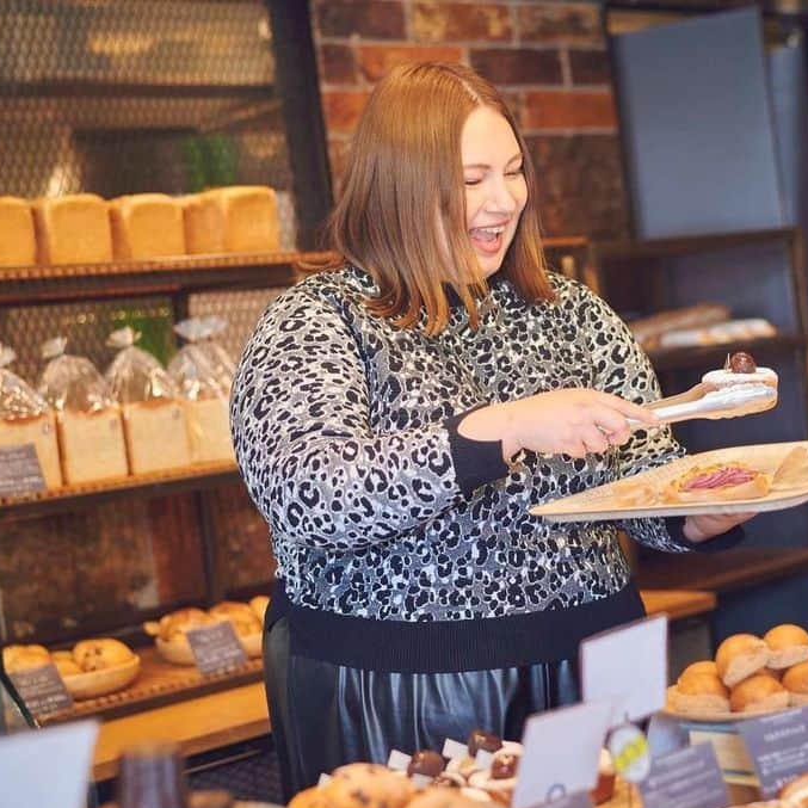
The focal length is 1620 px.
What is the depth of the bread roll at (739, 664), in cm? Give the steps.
Edge pixels: (718, 673), (767, 642)
Real size ≈ 6.0 cm
Apparent size = √((767 - 718)² + (673 - 642)²) = 58 px
Depth = focal length · real size / apparent size = 1620 · 6.0 / 58 = 167.6 cm
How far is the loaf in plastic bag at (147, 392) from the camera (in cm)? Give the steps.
Edge pixels: (126, 326), (164, 472)
Real size ≈ 29.1 cm
Apparent size = √((164 - 126)² + (472 - 326)²) = 151 px
Depth = focal length · real size / apparent size = 1620 · 29.1 / 151 = 312.2 cm
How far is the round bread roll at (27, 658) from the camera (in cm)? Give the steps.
Edge pixels: (2, 661), (49, 652)
Real size ≈ 8.8 cm
Apparent size = √((49 - 2)² + (661 - 652)²) = 48 px
Depth = focal length · real size / apparent size = 1620 · 8.8 / 48 = 297.0 cm
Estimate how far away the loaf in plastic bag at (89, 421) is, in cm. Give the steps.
Edge pixels: (61, 336), (102, 482)
Real size ≈ 28.5 cm
Apparent size = √((102 - 61)² + (482 - 336)²) = 152 px
Depth = focal length · real size / apparent size = 1620 · 28.5 / 152 = 303.8 cm
